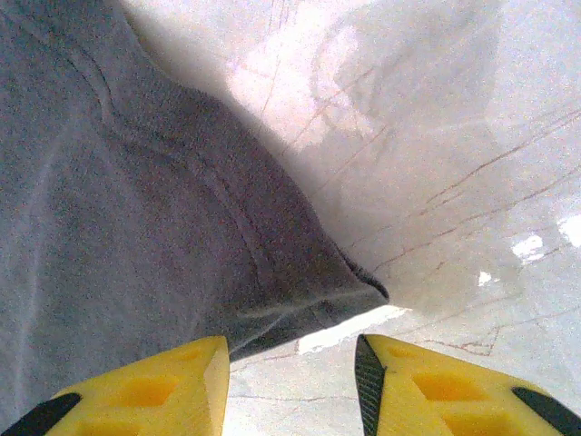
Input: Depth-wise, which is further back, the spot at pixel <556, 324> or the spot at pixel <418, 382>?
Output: spot at pixel <556, 324>
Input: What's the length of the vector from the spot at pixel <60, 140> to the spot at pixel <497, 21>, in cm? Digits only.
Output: 11.9
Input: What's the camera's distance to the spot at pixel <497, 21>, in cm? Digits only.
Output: 6.9
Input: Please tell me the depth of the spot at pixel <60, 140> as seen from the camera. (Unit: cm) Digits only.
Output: 10.9
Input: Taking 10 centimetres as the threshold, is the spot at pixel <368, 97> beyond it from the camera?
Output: no
